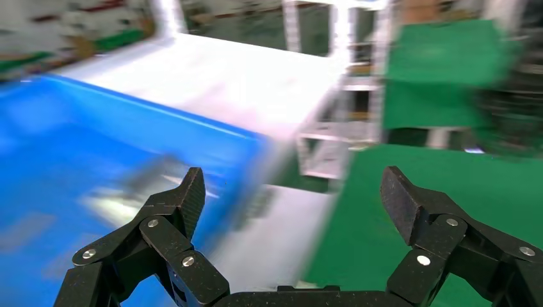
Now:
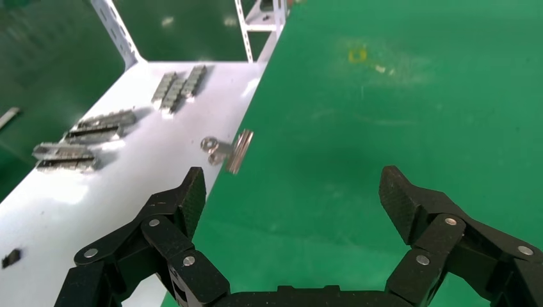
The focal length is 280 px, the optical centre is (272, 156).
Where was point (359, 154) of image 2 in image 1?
out of view
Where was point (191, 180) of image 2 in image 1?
on the gripper
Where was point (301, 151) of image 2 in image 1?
out of view
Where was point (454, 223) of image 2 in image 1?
on the gripper
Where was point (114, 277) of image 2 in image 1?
on the gripper
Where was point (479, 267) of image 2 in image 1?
on the gripper
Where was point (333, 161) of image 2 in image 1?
out of view
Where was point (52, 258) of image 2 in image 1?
out of view
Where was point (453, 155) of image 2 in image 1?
out of view
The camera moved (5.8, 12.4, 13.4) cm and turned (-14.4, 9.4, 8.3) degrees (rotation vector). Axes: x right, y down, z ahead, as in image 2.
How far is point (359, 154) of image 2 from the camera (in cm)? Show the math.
Same point in image 1: out of view, so can't triangulate
Depth by eye ~ 35.3 cm
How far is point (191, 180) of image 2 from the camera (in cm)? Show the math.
Same point in image 1: it moves with the camera, so can't triangulate
Depth by eye ~ 13.8 cm
